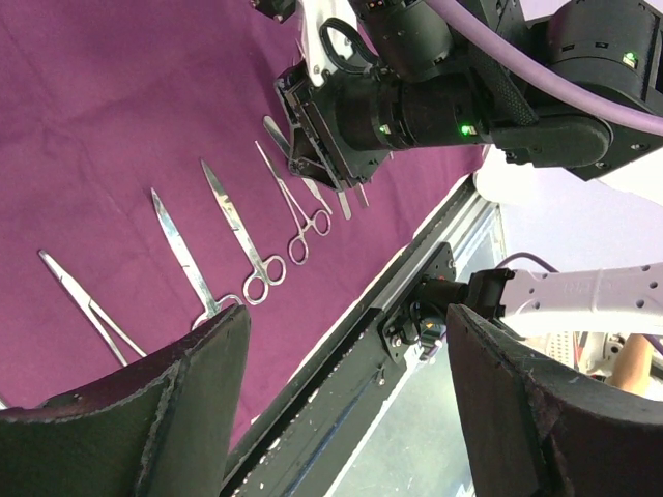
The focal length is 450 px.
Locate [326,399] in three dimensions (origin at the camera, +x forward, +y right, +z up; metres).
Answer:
(0.494, -0.005, -0.166)

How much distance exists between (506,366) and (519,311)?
434 mm

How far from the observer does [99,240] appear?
29.7 centimetres

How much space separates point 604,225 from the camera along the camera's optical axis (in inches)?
29.07

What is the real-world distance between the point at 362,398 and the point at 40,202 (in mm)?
402

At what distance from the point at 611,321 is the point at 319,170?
304 mm

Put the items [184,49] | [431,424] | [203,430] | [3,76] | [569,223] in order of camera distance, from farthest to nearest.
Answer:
[569,223] → [431,424] → [184,49] → [3,76] → [203,430]

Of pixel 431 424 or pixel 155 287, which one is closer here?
pixel 155 287

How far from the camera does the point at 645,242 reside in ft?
2.333

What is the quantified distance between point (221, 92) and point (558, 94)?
25.4cm

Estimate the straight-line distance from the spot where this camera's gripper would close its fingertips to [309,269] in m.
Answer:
0.306

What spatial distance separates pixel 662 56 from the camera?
0.722ft

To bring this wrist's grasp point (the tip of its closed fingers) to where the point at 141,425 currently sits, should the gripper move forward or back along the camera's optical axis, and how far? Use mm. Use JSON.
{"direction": "back", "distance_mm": 79}

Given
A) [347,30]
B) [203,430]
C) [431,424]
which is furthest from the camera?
[431,424]

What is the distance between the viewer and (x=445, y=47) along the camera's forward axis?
22.7 centimetres

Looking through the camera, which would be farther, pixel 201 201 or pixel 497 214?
pixel 497 214

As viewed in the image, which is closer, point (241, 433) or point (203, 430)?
point (203, 430)

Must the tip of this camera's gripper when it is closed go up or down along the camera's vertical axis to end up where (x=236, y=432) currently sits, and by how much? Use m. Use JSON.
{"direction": "down", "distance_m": 0.144}

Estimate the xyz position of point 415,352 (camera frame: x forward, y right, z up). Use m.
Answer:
(0.633, 0.120, -0.148)

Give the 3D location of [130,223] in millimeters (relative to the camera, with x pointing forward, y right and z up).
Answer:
(311, -138, 17)

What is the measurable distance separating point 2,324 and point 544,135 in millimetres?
315

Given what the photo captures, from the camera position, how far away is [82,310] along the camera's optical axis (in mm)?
293

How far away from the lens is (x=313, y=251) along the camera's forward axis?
0.455 meters

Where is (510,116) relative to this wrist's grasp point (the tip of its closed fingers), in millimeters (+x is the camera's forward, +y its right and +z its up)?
(79, 88, 88)

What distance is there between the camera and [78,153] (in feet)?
0.926

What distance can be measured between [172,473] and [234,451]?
0.359 m

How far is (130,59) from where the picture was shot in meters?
0.300
